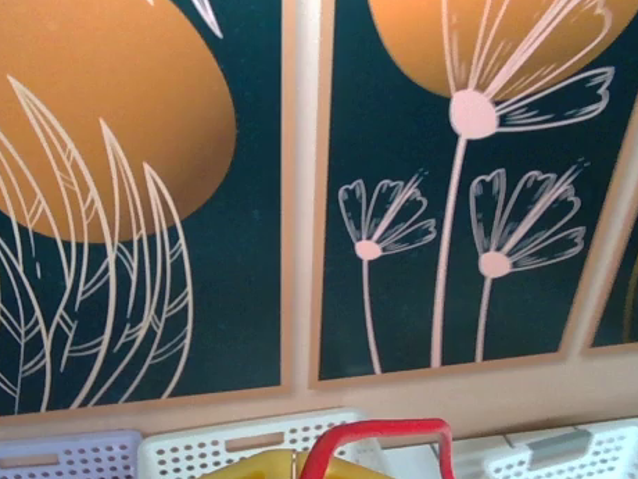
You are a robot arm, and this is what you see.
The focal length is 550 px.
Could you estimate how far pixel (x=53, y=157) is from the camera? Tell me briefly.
The camera is separated from pixel (x=53, y=157) by 0.451 m.
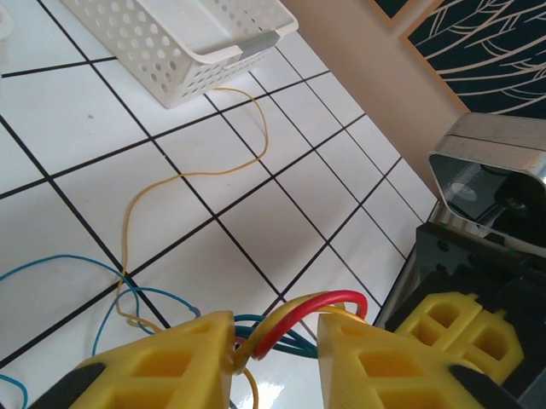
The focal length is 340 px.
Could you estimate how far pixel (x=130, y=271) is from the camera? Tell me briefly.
The camera is separated from pixel (x=130, y=271) by 0.264 m.
